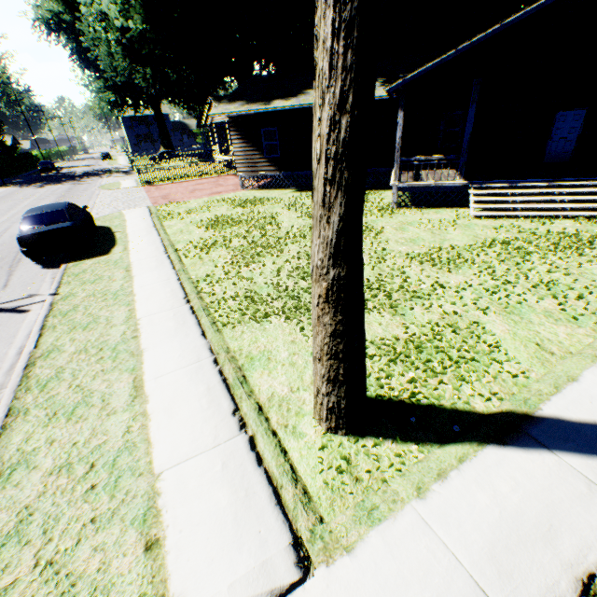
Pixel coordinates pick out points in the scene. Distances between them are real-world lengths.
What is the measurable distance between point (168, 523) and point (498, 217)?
13.2 meters

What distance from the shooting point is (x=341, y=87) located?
211 centimetres

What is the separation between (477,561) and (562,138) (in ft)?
62.3

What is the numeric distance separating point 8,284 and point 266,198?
12093 millimetres

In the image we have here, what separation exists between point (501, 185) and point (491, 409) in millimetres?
10782

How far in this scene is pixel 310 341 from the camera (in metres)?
5.69

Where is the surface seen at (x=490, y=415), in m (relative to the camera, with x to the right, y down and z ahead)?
(2.56, 1.56, 3.99)

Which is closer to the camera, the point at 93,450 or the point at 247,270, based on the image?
the point at 93,450

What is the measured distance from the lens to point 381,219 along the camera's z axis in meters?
12.2

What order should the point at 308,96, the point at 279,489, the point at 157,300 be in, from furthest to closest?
the point at 308,96 > the point at 157,300 > the point at 279,489

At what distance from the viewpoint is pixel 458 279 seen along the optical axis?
7.35 meters

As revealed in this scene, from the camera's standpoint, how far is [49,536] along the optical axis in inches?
122

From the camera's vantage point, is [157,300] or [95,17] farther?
[95,17]

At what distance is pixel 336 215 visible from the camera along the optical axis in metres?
2.58

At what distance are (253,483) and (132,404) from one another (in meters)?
2.36

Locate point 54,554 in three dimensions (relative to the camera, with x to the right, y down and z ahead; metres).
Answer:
(-2.41, 2.53, 2.95)

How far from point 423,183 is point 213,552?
44.3ft

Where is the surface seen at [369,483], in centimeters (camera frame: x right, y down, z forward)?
(81, 211, 340)

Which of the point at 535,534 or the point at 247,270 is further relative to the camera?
the point at 247,270

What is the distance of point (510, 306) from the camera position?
6.19m

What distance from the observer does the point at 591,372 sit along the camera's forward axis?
14.5 feet

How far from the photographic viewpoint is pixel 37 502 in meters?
3.40

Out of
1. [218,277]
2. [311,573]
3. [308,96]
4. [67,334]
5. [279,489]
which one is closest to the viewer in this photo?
[311,573]
